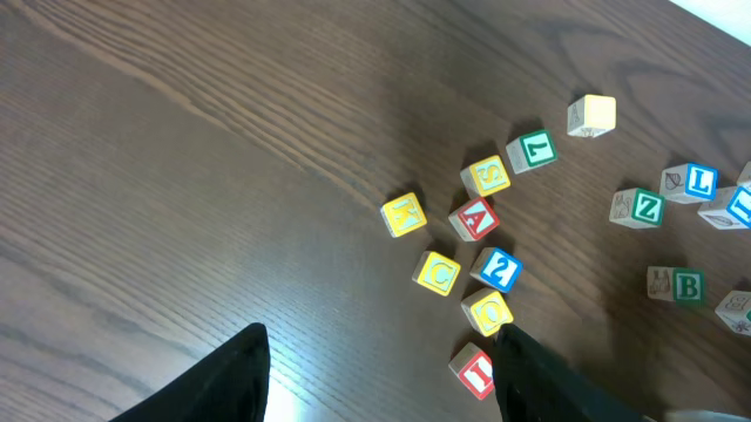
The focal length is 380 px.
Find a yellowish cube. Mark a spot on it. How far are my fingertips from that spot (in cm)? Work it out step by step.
Where the fingertips would meet: at (374, 346), depth ≈ 9.5 cm
Yellowish cube: at (486, 179), depth ≈ 33.7 cm
Forward = object depth − fingertip depth = 33.7 − 9.5 = 24.2 cm
Right of the fingertips ≈ 9.7 cm
Down from the fingertips ≈ -6.2 cm
Distance = √(forward² + right² + down²) = √(24.2² + 9.7² + (-6.2)²) = 26.8 cm
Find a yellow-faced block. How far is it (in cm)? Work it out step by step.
Position in the image: (403, 215)
Opposite edges: (386, 222), (420, 207)
Apparent size = √((420 − 386)² + (222 − 207)²) = 37 px
Real size ≈ 3.3 cm
Distance = focal length × real size / apparent size = 380 × 3.3 / 37 = 33.9 cm
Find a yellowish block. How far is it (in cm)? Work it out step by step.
Position in the image: (486, 308)
Opposite edges: (469, 322), (504, 301)
Apparent size = √((504 − 469)² + (322 − 301)²) = 41 px
Real size ≈ 3.4 cm
Distance = focal length × real size / apparent size = 380 × 3.4 / 41 = 31.5 cm
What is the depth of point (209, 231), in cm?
34.4
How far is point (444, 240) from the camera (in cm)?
36.0
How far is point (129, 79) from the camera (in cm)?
35.2
